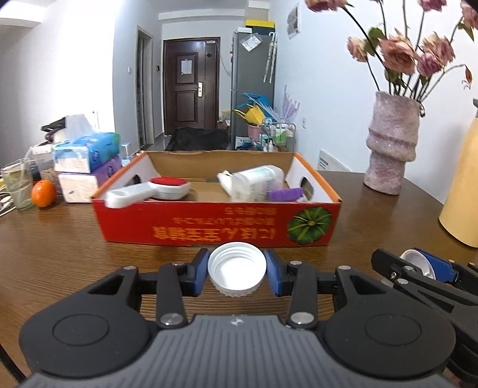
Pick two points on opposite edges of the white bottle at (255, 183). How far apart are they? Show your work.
Physical size ≈ 8.9 cm
Edge pixels: (231, 183), (283, 183)
Size in the image = 283 - 231 = 52 px
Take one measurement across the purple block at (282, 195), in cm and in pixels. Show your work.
Physical size ≈ 5.7 cm
Edge pixels: (267, 196), (303, 194)
Size in the image = √((303 - 267)² + (196 - 194)²) = 36 px
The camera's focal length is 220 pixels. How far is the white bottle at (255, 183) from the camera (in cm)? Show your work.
Distance = focal length · physical size / size in the image = 220 · 8.9 / 52 = 37.7 cm
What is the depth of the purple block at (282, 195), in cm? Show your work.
Distance = focal length · physical size / size in the image = 220 · 5.7 / 36 = 34.8 cm
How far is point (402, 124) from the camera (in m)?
0.375
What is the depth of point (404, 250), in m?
0.279
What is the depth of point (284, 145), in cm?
188.3
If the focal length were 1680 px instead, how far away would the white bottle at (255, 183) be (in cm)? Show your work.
Distance = focal length · physical size / size in the image = 1680 · 8.9 / 52 = 287.5 cm
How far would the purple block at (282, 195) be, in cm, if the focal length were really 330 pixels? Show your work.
Distance = focal length · physical size / size in the image = 330 · 5.7 / 36 = 52.2 cm
